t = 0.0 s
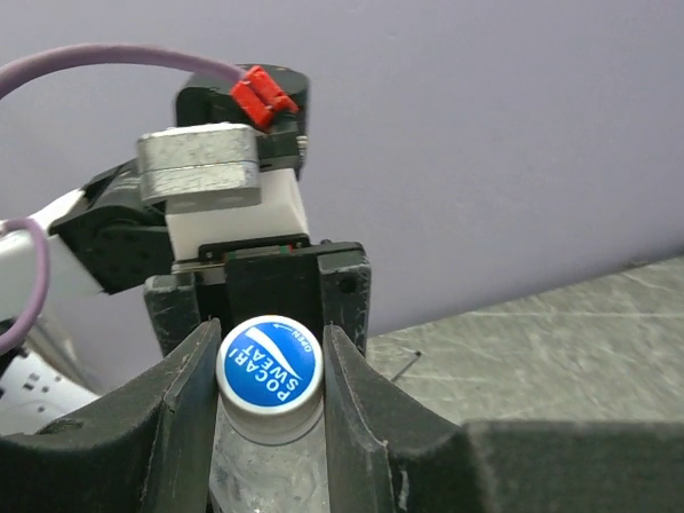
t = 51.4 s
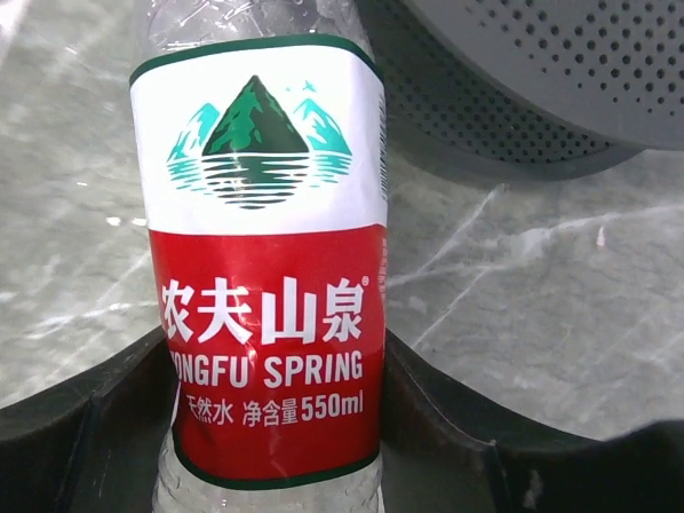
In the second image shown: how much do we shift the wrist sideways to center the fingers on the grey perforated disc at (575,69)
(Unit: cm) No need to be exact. 9 centimeters right
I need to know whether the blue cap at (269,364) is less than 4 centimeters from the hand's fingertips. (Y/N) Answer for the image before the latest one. Y
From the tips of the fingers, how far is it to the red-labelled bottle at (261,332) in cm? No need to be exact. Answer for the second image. around 5 centimeters
